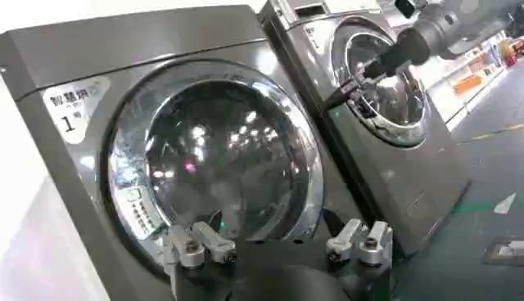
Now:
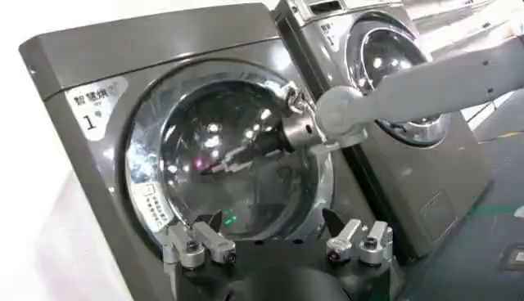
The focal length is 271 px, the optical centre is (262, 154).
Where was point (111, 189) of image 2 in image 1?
[92, 195]
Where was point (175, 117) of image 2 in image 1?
[161, 119]
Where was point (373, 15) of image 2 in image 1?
[354, 20]
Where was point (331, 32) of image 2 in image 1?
[315, 35]
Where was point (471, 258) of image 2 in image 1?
[456, 254]
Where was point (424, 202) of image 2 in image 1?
[410, 202]
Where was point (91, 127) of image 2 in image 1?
[69, 129]
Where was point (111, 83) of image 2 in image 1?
[92, 83]
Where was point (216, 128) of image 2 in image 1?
[202, 132]
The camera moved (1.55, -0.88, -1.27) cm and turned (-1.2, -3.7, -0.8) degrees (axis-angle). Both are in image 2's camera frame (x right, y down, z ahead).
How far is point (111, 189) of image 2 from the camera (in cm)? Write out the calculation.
In image 1: (92, 195)
Lens distortion: small
Without the rotation = (92, 195) rotated by (1.2, 3.7, 0.8) degrees = (115, 186)
Shift in x = 115 - 111 = 4 px, too small to triangulate
Estimated depth ~ 55.6 cm
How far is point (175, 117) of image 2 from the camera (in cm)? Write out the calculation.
In image 1: (161, 119)
Lens distortion: small
Without the rotation = (161, 119) rotated by (1.2, 3.7, 0.8) degrees = (181, 113)
Shift in x = 181 - 175 = 6 px, too small to triangulate
Estimated depth ~ 63.1 cm
